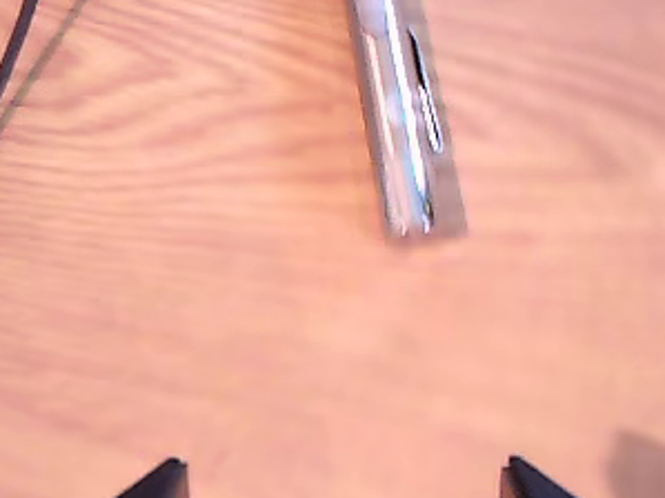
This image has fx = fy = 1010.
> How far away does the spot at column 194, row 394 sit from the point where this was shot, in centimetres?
Its depth is about 28.0 centimetres.
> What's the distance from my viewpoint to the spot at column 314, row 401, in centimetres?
Somewhere near 26.9 centimetres.
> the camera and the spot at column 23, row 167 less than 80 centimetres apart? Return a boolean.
True
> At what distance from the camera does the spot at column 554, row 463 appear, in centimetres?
24.5 centimetres, roughly.
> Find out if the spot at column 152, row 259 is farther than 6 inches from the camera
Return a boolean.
True
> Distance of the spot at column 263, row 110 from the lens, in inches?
11.9 inches.
